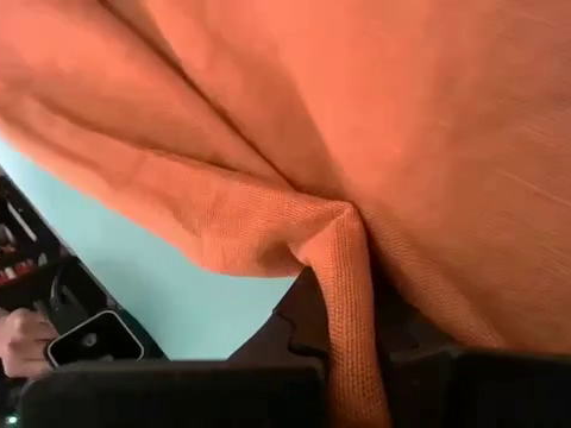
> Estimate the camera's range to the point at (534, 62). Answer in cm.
7.3 cm from the camera.
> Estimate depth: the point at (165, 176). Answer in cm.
Close to 13.4 cm.
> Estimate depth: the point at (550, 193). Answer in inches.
The point at (550, 193) sits about 3.1 in away.
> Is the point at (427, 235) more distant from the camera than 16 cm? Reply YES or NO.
NO.
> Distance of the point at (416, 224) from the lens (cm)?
About 9.3 cm.
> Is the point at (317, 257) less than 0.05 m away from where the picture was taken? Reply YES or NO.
NO.
